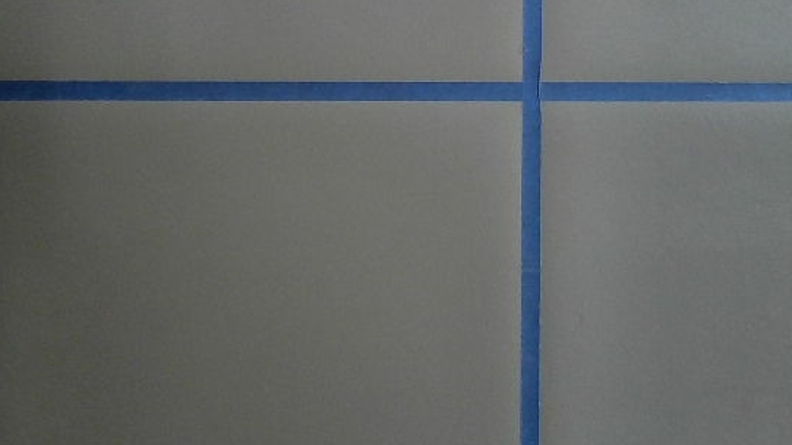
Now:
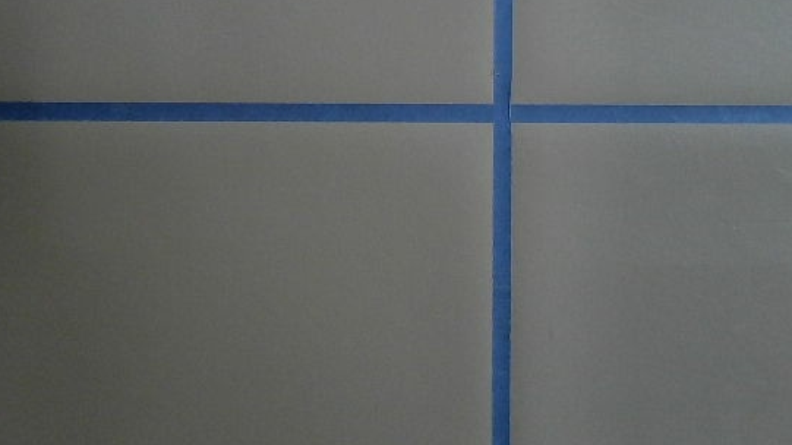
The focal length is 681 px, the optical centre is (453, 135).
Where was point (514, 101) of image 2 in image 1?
[544, 79]
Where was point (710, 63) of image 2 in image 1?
[747, 39]
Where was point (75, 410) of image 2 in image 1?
[93, 397]
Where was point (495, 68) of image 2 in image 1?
[524, 44]
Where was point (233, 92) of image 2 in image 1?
[253, 70]
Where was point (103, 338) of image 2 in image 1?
[121, 324]
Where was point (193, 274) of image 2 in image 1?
[214, 258]
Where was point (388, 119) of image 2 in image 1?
[413, 97]
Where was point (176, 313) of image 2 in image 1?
[196, 298]
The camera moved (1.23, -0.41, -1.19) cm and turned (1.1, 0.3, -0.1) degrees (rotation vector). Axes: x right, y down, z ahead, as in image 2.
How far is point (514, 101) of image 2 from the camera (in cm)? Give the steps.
Same point in image 1: (544, 79)
Lens distortion: small
With the camera's turn undone = (544, 79) rotated by (-1.1, -0.3, 0.1) degrees = (540, 92)
Disparity in x = 540 - 514 = 26 px
Pixels from centre = 540 - 453 = 87 px
Depth = (focal length · move right - pixels from centre · move ahead) / disparity = (681 · 1.23 - 87 · (-1.19)) / 26 = (837.63 - (-103.53)) / 26 = 941.16 / 26 = 36.2 cm
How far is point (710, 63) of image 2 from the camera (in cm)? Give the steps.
Same point in image 1: (747, 39)
Lens distortion: small
With the camera's turn undone = (747, 39) rotated by (-1.1, -0.3, 0.1) degrees = (742, 53)
Disparity in x = 742 - 710 = 32 px
Pixels from centre = 742 - 453 = 289 px
Depth = (focal length · move right - pixels from centre · move ahead) / disparity = (681 · 1.23 - 289 · (-1.19)) / 32 = (837.63 - (-343.91)) / 32 = 1181.54 / 32 = 36.9 cm
